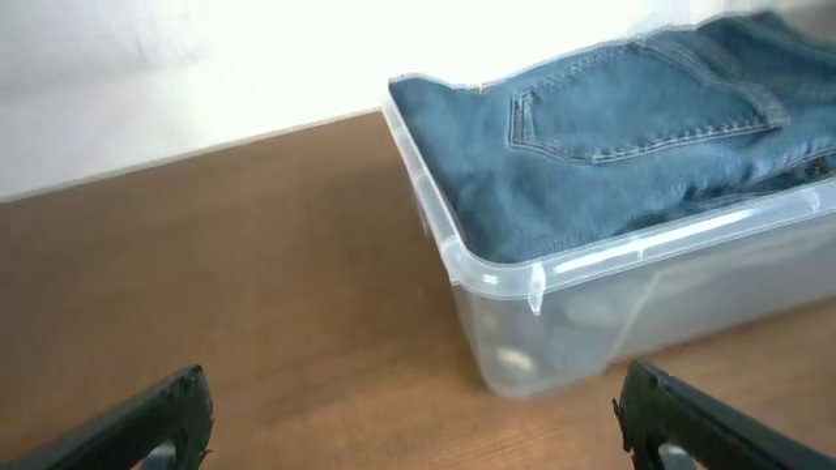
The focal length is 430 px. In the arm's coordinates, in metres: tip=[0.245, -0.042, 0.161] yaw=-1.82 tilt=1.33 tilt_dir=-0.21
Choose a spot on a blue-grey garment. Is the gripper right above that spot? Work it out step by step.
Blue-grey garment: at (674, 122)
Going straight down, the gripper lands: below the picture
Gap right in the picture ≈ 0.158 m
Gap up in the picture ≈ 0.204 m
Picture right, in the arm's axes = (cos(yaw), sin(yaw)) = (cos(-1.82), sin(-1.82)) = (-0.247, -0.969)
Picture up, in the arm's axes = (-sin(yaw), cos(yaw)) = (0.969, -0.247)
Move = gap right · picture right + gap up · picture up = 0.158 · (-0.247, -0.969) + 0.204 · (0.969, -0.247) = (0.159, -0.203) m
New position = tip + move = (0.245, -0.042) + (0.159, -0.203) = (0.404, -0.245) m
Length of the move = √(0.159² + (-0.203)²) = 0.258 m
Lined up (within 0.02 m)? 0.258 ≥ 0.02, so no
